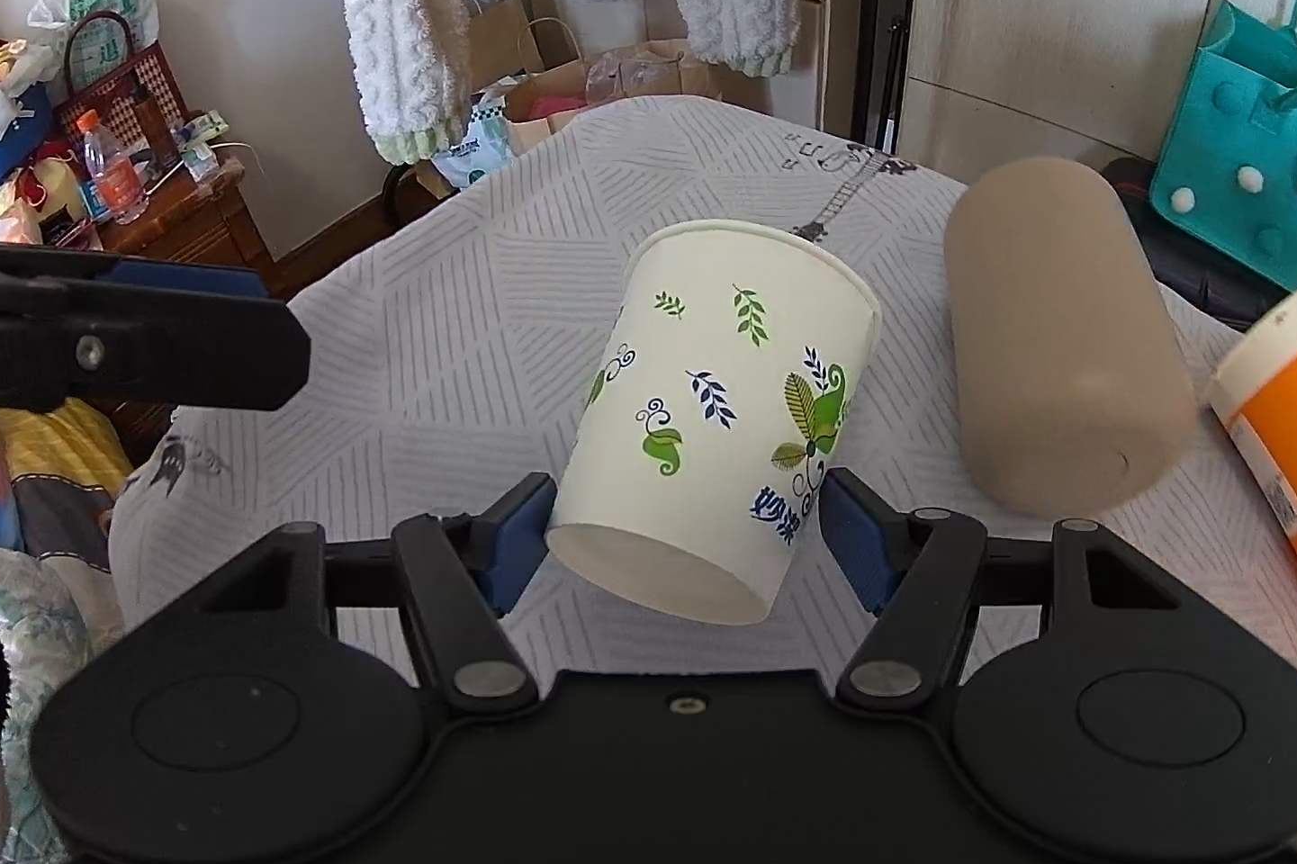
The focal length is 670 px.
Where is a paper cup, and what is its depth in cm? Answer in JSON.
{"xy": [744, 337], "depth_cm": 13.1}
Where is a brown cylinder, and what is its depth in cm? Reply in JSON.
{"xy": [1074, 387], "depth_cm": 15.3}
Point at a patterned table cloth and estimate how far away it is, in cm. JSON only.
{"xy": [459, 337], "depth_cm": 26.0}
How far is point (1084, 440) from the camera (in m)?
0.15
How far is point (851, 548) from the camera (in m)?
0.11
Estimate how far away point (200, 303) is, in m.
0.09
